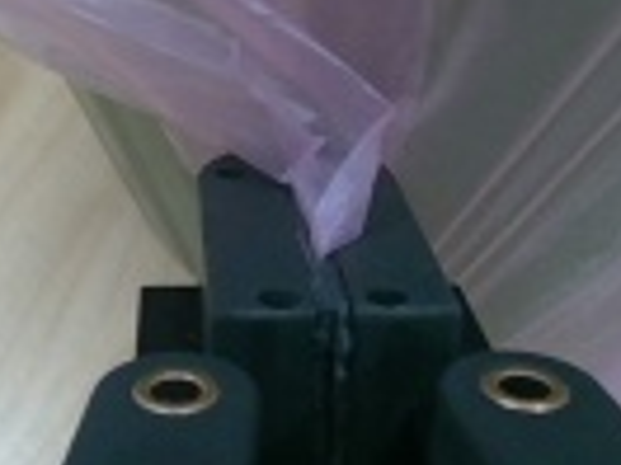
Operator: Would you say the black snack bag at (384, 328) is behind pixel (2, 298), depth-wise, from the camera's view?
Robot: I don't see any black snack bag in this image.
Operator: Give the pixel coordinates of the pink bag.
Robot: (341, 162)
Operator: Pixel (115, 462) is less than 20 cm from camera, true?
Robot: Yep
